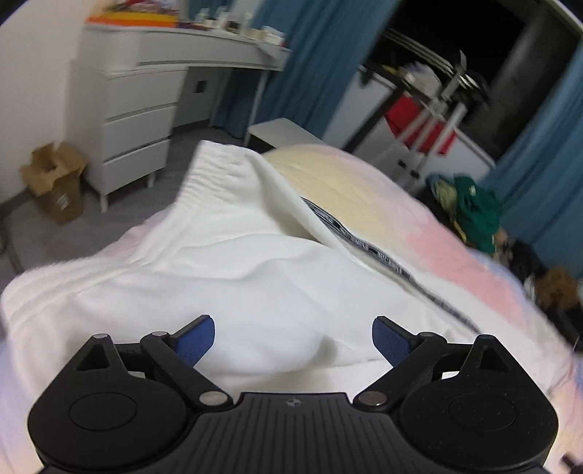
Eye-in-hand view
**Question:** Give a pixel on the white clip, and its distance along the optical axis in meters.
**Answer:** no white clip in view

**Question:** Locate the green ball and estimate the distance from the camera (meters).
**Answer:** not found

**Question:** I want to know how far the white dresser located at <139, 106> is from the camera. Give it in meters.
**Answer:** 0.82

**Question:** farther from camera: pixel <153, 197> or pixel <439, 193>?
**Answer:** pixel <439, 193>

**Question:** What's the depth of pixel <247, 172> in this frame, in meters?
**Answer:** 0.30

